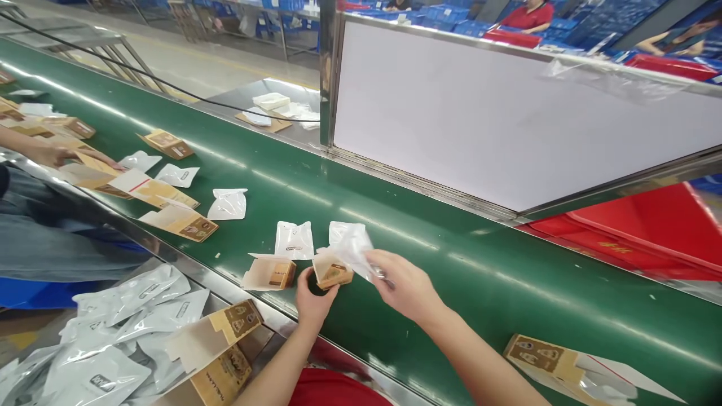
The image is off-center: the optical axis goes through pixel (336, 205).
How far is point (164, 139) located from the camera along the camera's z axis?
636 mm

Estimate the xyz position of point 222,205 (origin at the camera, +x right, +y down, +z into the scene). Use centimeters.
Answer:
(-35.6, -0.1, 55.7)

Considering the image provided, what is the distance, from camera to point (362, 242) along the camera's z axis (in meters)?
0.267

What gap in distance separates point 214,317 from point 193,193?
51.9 centimetres

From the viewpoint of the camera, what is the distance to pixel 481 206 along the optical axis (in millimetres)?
631

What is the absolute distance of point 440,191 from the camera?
659mm

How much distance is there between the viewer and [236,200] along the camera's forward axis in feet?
1.863

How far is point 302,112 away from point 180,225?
884 mm

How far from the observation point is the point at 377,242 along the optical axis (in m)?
0.538

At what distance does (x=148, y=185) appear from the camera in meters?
0.410

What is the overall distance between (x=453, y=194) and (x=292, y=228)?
1.929 ft

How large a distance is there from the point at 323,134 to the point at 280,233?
500mm

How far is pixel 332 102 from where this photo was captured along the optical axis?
536 millimetres

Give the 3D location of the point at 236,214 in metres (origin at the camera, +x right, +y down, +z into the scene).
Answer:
(-0.303, 0.036, 0.542)

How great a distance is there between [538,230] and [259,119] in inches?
47.93

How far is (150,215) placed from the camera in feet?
1.303

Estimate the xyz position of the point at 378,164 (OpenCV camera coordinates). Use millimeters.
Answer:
(171, -219, 720)
